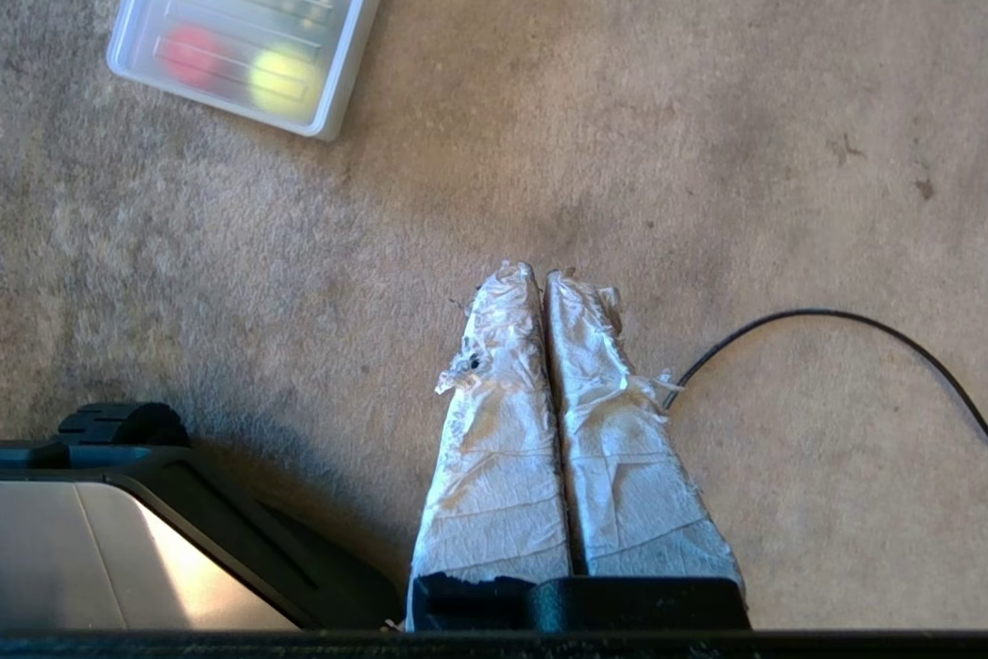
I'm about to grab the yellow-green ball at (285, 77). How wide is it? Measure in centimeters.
6.1 centimeters

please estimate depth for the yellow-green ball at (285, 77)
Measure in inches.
19.8 inches

